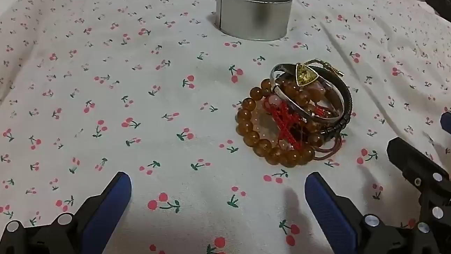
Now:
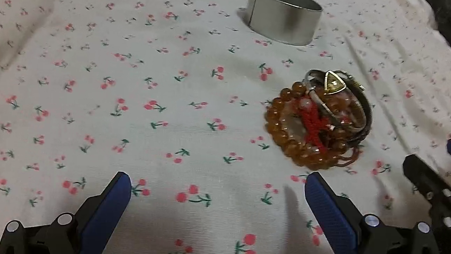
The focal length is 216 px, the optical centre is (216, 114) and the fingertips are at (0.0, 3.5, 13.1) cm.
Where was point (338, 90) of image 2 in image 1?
[310, 81]
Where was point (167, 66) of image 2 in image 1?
[141, 83]
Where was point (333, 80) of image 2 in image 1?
[304, 72]
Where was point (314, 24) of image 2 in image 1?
[287, 16]
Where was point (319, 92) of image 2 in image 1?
[287, 86]
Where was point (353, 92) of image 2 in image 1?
[328, 81]
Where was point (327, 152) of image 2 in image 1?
[302, 147]
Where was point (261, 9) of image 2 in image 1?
[228, 10]
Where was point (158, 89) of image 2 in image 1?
[133, 106]
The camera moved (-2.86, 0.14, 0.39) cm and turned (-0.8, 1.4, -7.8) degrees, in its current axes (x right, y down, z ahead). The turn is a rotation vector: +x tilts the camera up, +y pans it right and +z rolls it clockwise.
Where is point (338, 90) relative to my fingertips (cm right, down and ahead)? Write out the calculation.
Same point in image 1: (310, 81)
Lens distortion: too large to triangulate
Depth by eye ≈ 17.0 cm
Right of the camera ≈ 10.9 cm
Down from the camera ≈ -2.1 cm
Offset = (right, down, depth) − fingertips = (10.9, -2.1, 17.0) − (0.0, 3.5, 13.1) = (10.9, -5.6, 3.9) cm
If I closed now, would that point be between the fingertips? no
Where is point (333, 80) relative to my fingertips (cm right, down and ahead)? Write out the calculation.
Same point in image 1: (304, 72)
Lens distortion: too large to triangulate
Depth by eye ≈ 17.2 cm
Right of the camera ≈ 10.5 cm
Down from the camera ≈ -3.0 cm
Offset = (right, down, depth) − fingertips = (10.5, -3.0, 17.2) − (0.0, 3.5, 13.1) = (10.5, -6.5, 4.1) cm
If I closed now, would that point be between the fingertips? no
